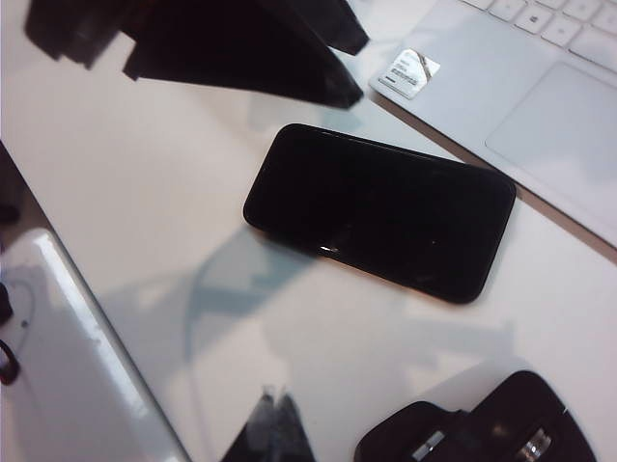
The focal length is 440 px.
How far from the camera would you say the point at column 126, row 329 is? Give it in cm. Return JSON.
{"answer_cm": 32.2}
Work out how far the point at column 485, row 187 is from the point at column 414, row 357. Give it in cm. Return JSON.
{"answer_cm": 10.6}
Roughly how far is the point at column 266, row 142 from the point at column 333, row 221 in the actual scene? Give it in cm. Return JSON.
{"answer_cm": 8.9}
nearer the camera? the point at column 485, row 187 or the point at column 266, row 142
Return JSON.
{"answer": "point at column 485, row 187"}
